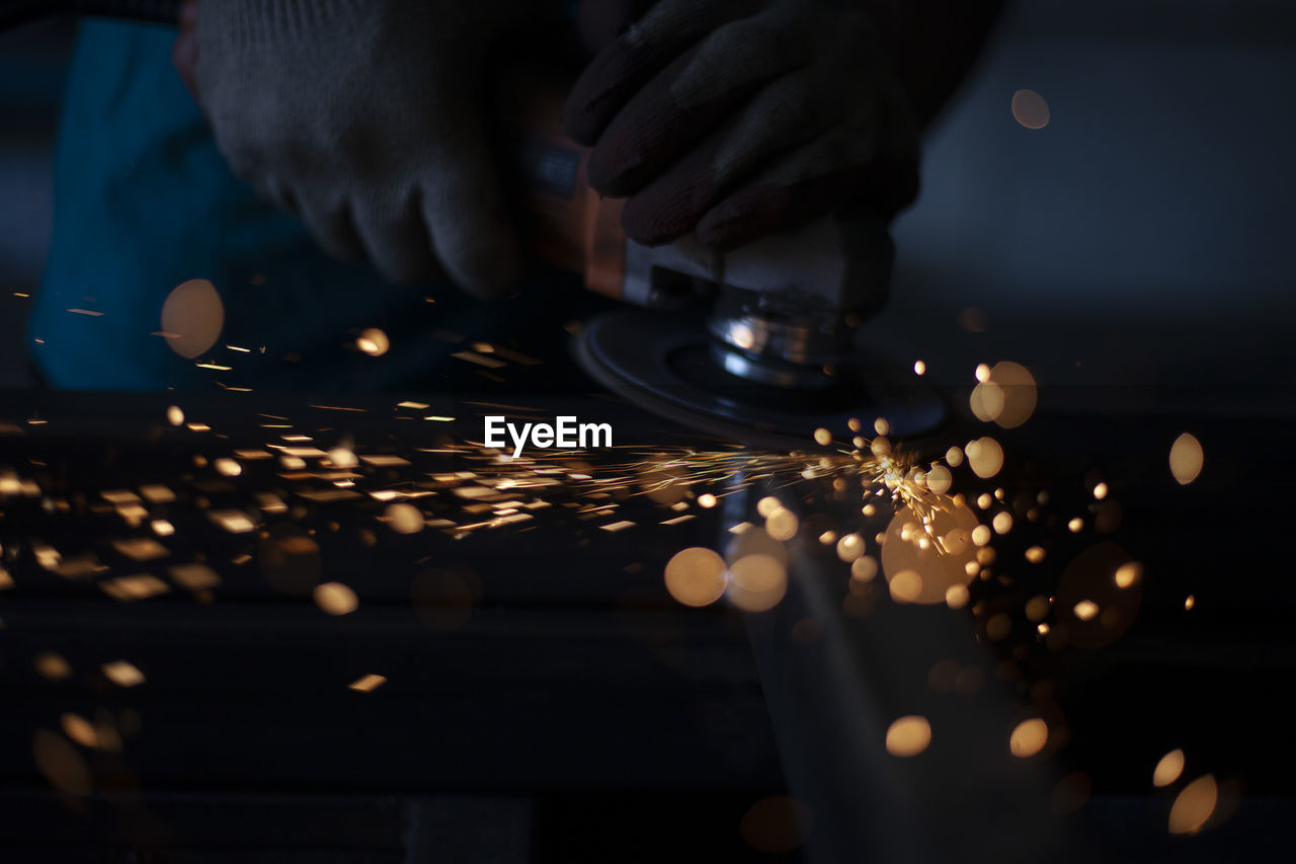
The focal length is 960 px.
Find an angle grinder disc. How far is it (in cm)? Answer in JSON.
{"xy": [737, 402], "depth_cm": 33.1}
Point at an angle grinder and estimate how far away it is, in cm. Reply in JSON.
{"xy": [720, 304], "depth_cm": 35.2}
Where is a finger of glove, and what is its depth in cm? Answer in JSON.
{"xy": [813, 187], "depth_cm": 28.8}
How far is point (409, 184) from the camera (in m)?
0.38
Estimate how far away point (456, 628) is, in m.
0.26
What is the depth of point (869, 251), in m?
0.29
